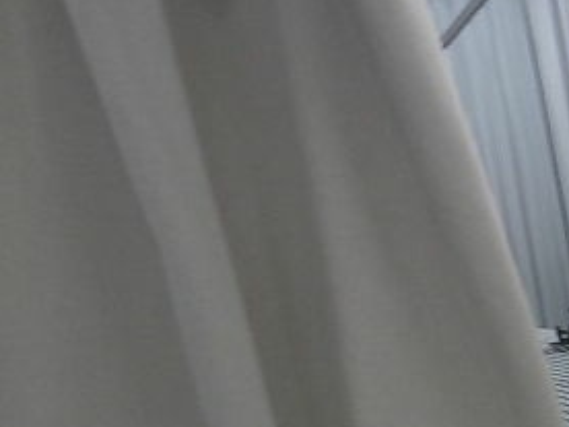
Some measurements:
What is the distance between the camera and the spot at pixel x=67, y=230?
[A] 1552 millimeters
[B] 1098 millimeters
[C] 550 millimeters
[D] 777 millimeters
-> [D]
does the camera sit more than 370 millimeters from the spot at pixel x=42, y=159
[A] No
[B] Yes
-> [B]
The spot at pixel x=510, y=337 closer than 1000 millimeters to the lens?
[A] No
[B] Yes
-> [B]
